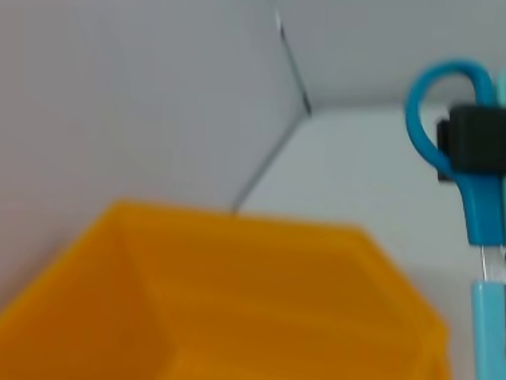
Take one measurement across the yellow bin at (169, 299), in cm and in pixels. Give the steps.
Actual size: about 22.9 cm
Edges: (19, 297), (420, 297)
Apparent size = 420 - 19 = 401 px
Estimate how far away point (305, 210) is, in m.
0.692
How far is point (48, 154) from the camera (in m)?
0.542
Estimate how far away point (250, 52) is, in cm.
76.7
